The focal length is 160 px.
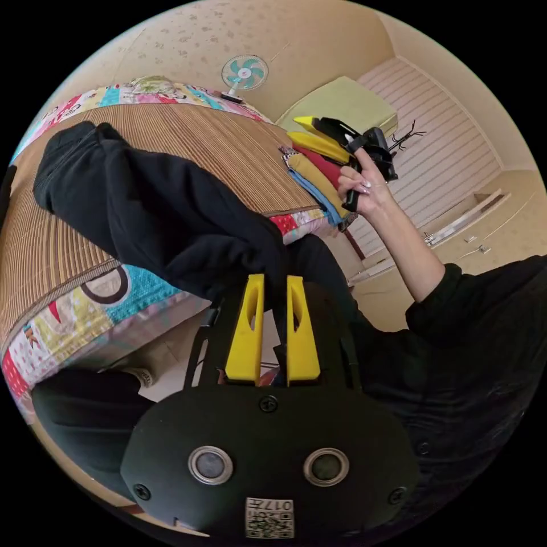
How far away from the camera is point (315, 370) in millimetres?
63

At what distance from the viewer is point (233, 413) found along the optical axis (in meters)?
0.042

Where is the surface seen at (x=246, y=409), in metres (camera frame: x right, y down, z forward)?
(-0.010, 0.044, 0.044)

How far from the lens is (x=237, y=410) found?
0.044 m

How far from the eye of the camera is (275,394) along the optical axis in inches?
1.94

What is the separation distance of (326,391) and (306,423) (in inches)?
0.56

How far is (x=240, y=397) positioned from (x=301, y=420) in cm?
2.3

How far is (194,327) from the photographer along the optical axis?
802 millimetres

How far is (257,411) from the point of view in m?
0.044

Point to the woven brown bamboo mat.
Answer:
[239, 154]

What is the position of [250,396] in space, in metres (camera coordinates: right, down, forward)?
(-0.009, 0.041, 0.048)

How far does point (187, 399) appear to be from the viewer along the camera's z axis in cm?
4.4

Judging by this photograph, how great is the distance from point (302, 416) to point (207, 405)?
34 millimetres

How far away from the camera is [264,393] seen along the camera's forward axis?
4.9 cm

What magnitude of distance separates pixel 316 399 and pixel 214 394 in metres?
0.037

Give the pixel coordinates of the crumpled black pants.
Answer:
(149,205)
